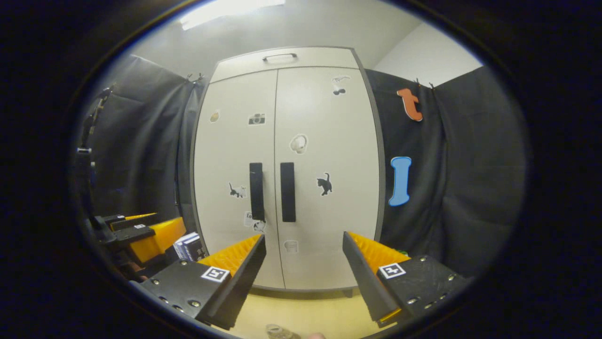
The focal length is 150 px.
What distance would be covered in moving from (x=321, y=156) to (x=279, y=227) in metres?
0.218

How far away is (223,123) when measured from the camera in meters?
0.346

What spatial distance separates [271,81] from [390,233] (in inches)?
37.81

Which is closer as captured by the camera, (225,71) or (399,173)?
(225,71)

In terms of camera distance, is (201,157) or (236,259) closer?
(236,259)

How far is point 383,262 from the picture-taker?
76mm

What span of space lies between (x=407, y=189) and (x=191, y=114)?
1274 mm

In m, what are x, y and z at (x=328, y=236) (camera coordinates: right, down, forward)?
(0.068, 0.178, 0.337)

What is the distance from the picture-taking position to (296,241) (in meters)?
0.343

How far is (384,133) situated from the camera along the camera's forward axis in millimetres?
673

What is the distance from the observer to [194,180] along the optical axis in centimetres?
34.1

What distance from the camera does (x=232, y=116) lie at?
0.346 meters

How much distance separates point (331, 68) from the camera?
33.8 centimetres

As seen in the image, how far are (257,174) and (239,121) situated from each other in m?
0.175

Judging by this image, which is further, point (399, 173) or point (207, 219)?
point (399, 173)

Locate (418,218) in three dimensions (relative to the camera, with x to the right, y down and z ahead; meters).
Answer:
(0.706, 0.311, 0.655)

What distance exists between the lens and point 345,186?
33.2 cm
